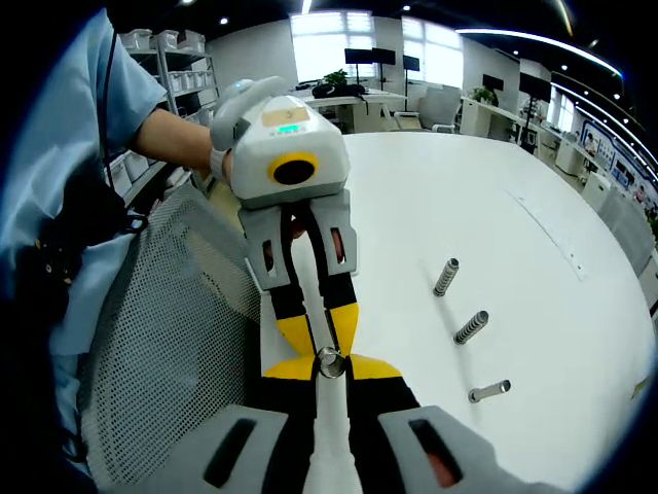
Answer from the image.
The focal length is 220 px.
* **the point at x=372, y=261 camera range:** 298 mm
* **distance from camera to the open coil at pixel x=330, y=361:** 123 mm
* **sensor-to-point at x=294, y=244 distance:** 334 mm
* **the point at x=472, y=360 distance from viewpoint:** 188 mm
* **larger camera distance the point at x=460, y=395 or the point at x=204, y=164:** the point at x=204, y=164
